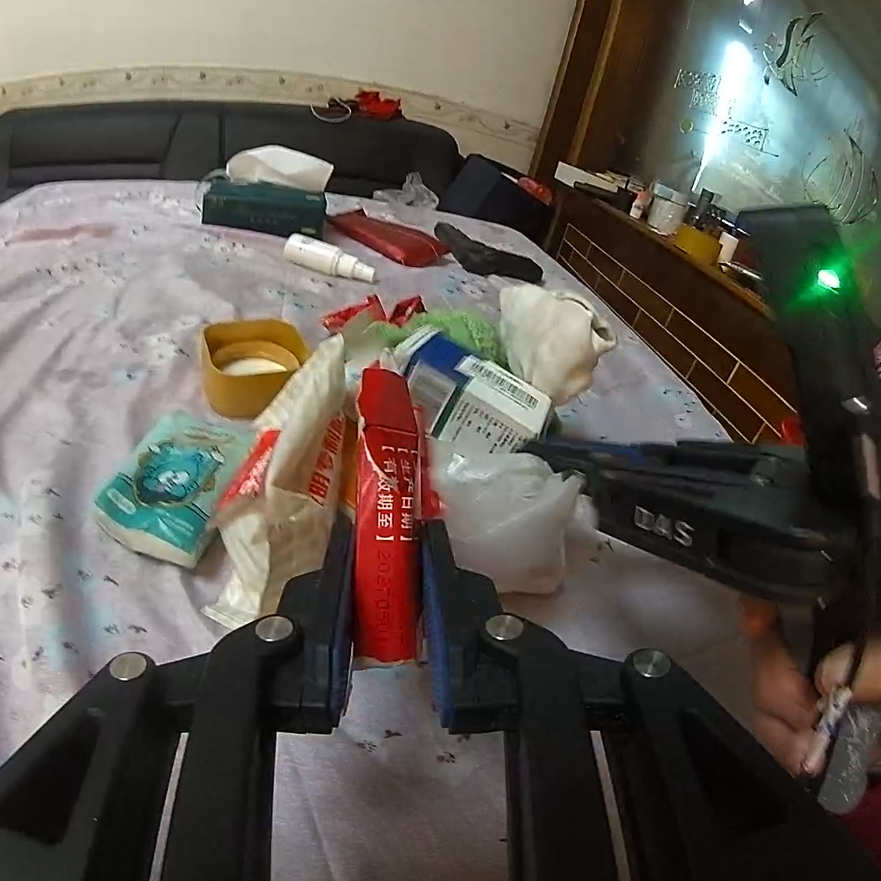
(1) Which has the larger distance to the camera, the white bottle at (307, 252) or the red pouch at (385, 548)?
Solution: the white bottle
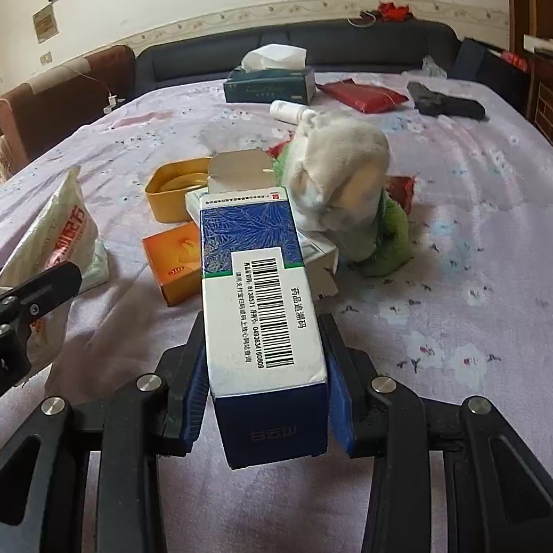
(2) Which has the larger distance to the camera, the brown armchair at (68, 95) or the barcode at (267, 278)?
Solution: the brown armchair
